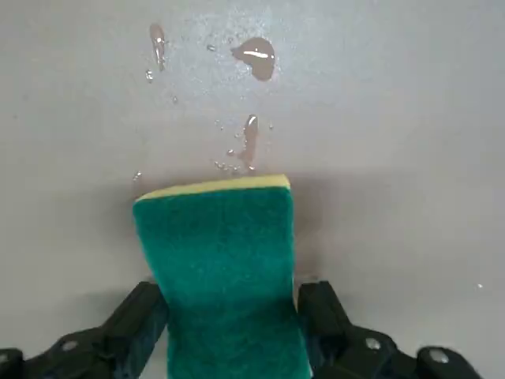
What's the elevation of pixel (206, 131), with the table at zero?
~0.000m
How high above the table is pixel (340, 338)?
~0.068m
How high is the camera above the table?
~0.154m
